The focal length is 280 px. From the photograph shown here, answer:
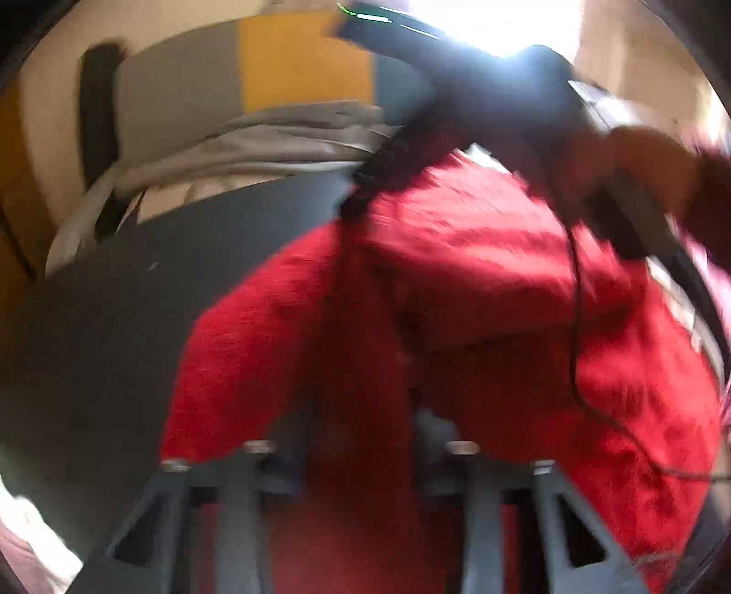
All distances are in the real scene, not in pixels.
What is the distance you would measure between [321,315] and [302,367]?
2.7 centimetres

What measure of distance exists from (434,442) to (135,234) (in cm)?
33.2

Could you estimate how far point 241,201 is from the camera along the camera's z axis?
0.26 m

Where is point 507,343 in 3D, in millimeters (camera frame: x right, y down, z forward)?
(78, 13, 132)

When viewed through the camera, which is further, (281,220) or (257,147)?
(257,147)

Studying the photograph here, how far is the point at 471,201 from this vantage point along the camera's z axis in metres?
0.24

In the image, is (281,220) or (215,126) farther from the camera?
(215,126)

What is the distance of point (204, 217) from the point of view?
0.24 metres

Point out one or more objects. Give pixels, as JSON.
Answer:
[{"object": "fuzzy red knit sweater", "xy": [480, 274]}, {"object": "thin black cable", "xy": [577, 320]}]

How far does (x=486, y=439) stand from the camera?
0.357 ft

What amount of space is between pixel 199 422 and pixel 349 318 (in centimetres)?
8.3

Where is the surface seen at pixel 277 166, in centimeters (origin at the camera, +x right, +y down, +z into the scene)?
(-16.7, -31.2, 50.1)

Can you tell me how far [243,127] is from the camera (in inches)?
21.27

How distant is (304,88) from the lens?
58.4 centimetres

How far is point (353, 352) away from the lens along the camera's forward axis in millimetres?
122

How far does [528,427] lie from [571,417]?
0.03 m

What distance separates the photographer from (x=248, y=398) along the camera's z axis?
10.7cm

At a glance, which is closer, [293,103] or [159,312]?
[159,312]
